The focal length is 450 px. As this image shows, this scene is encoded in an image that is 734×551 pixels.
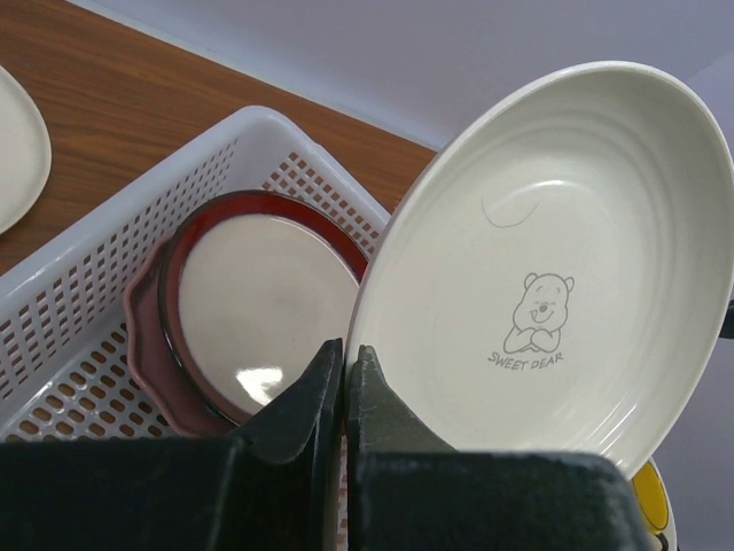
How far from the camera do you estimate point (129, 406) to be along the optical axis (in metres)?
0.31

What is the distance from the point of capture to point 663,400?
8.69 inches

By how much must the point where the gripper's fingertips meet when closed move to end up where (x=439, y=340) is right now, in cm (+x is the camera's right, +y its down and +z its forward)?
(3.3, -0.1, 2.5)

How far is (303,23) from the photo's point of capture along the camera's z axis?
0.54 m

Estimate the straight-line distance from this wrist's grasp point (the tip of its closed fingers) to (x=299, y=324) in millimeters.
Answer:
210

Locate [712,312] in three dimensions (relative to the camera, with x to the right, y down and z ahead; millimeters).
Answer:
(162, 16, 212)

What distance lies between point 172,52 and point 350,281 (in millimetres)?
322

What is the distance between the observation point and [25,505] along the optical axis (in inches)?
1.19

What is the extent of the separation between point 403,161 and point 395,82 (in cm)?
11.4

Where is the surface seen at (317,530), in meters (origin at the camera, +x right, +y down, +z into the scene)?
(-0.008, 0.037, 0.066)

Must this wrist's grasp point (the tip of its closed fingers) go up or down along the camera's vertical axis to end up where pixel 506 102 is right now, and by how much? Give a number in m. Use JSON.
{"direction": "up", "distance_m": 0.075}

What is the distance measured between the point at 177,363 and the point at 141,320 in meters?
0.06

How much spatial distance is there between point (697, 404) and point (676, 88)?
2.592 ft

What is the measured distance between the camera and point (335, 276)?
1.306 feet

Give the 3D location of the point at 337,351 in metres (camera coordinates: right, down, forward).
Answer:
(-0.011, 0.021, 0.130)

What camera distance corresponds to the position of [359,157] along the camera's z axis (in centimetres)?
61.8

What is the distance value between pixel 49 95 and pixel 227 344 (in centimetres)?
26.9

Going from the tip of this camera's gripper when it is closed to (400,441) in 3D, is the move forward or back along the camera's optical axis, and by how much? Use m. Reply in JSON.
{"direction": "back", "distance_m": 0.114}

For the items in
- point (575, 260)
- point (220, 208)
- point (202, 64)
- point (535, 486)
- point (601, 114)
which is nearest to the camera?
point (535, 486)

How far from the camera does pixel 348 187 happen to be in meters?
0.41

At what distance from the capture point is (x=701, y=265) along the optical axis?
0.21 m

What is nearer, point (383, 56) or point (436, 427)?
point (436, 427)

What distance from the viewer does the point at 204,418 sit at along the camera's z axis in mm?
296

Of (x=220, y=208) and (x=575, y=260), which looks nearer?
(x=575, y=260)

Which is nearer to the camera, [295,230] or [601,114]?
[601,114]

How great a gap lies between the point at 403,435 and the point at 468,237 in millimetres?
102

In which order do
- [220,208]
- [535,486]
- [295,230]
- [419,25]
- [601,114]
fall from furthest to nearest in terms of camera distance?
[419,25] → [295,230] → [220,208] → [601,114] → [535,486]
